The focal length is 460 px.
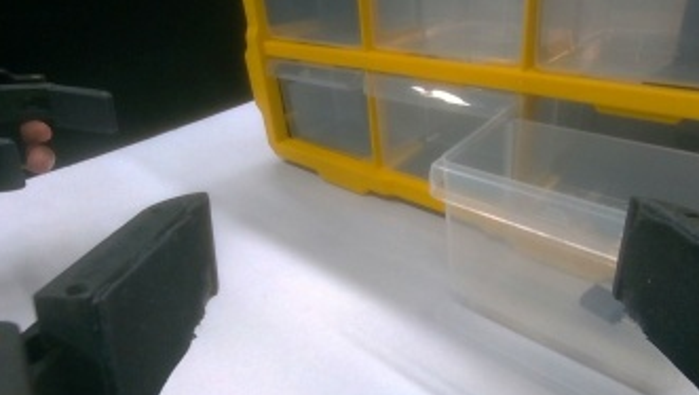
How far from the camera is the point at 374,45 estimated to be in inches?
12.81

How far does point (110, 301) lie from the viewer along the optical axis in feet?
0.188

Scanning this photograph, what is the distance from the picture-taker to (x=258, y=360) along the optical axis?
254mm

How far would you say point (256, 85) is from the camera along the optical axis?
433 mm

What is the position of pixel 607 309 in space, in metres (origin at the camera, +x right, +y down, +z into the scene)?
(0.105, 0.046, 0.183)

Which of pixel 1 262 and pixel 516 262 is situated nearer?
pixel 516 262

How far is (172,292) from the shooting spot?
0.239ft

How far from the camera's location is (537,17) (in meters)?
0.238

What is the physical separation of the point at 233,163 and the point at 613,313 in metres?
0.376

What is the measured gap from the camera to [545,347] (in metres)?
0.238

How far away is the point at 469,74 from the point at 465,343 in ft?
0.512

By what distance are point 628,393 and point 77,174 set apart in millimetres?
510

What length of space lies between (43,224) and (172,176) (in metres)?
0.113

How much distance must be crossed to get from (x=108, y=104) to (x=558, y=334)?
28.4 cm

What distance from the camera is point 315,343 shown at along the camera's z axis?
0.853ft

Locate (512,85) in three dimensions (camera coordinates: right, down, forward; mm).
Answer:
(94, -65, 258)

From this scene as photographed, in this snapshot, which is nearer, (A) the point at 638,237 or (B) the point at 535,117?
(A) the point at 638,237

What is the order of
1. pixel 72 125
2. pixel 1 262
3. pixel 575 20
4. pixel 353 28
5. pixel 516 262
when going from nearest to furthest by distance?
pixel 516 262
pixel 575 20
pixel 72 125
pixel 353 28
pixel 1 262

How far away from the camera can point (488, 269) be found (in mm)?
217

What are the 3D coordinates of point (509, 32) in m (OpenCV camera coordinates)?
(0.092, -0.095, 0.255)

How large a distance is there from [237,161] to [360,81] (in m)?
0.190

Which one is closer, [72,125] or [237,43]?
[72,125]

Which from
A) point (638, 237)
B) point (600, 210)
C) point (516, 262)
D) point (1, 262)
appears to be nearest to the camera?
point (638, 237)
